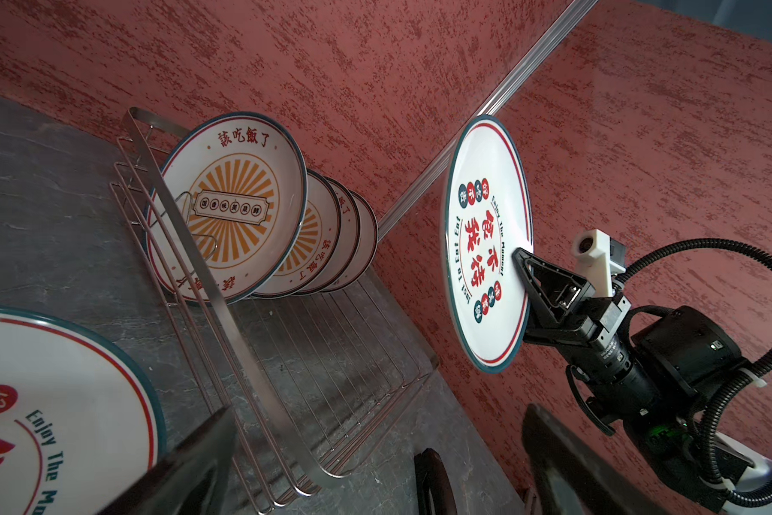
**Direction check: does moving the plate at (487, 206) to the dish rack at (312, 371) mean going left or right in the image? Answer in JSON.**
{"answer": "left"}

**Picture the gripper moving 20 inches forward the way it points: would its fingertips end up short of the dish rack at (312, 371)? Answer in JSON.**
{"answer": false}

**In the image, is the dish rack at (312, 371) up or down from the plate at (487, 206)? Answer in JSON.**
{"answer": "down"}

